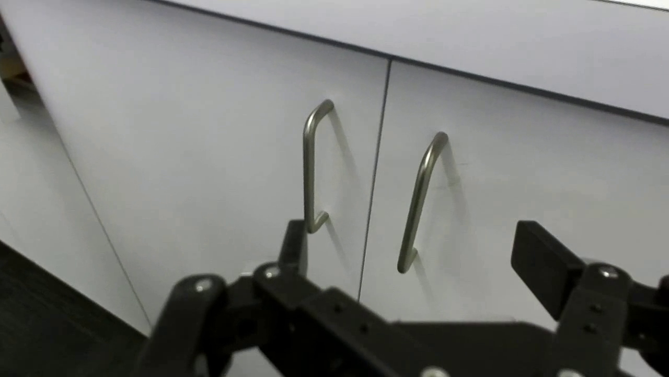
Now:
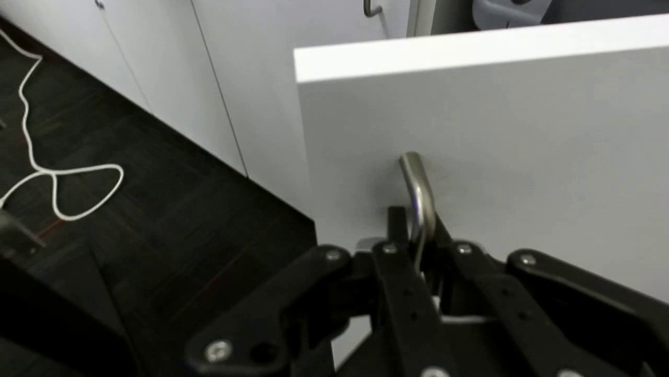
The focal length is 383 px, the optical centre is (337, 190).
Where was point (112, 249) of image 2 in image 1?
out of view
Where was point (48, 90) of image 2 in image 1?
out of view
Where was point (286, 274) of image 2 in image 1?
on the gripper
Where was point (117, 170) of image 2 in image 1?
out of view
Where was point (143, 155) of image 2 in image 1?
[17, 316]
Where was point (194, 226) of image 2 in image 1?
out of view
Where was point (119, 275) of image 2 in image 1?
out of view
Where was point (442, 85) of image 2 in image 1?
out of view
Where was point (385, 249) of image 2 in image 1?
on the gripper
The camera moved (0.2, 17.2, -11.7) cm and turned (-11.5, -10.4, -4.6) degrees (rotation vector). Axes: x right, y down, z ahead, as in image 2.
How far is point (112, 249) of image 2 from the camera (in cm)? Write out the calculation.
Match in image 1: out of view, so can't triangulate
Depth by eye ≈ 110.0 cm
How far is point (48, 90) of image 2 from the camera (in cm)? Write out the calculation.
Match in image 1: out of view, so can't triangulate
Depth by eye ≈ 158.4 cm
